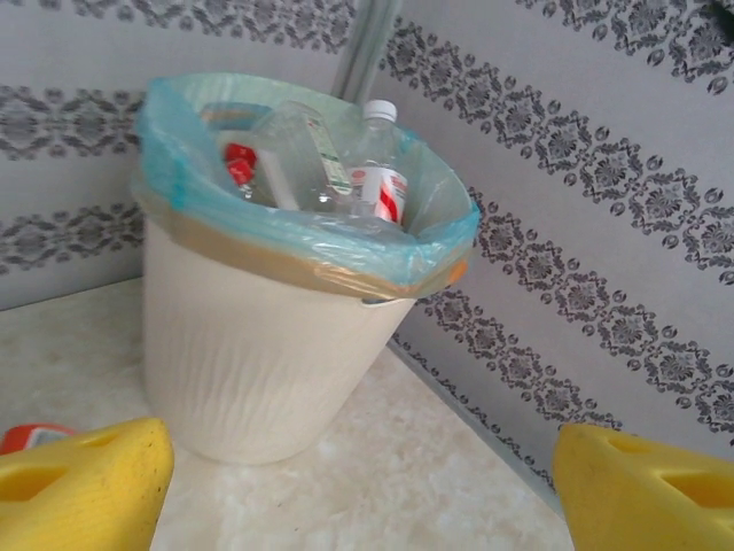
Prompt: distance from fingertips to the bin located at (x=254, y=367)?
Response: About 10.3 in straight-line.

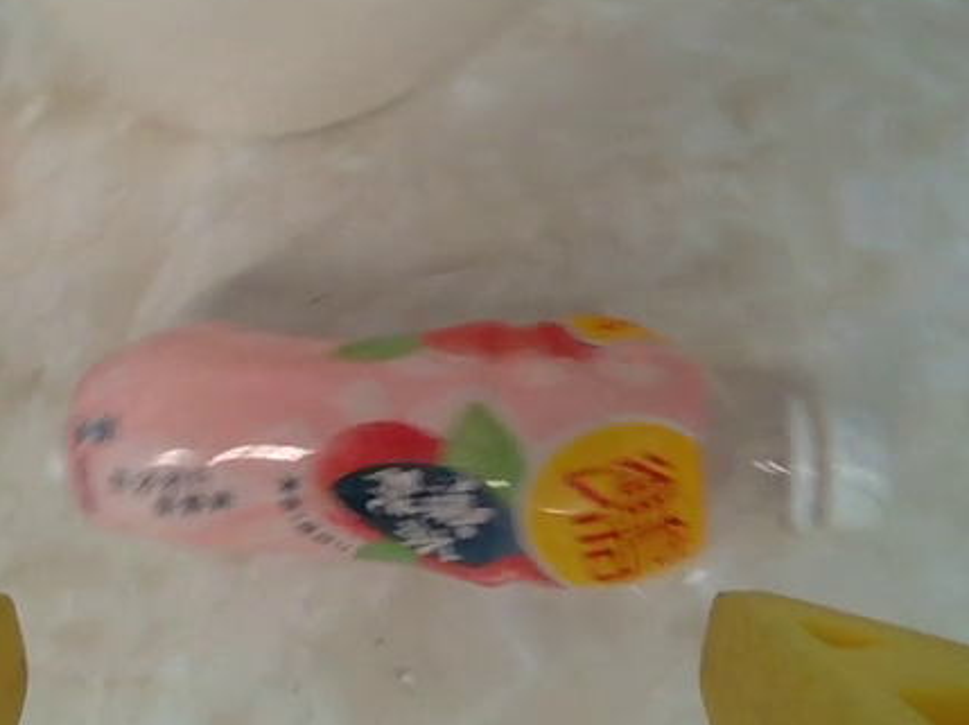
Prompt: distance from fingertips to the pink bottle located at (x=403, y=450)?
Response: About 4.7 in straight-line.

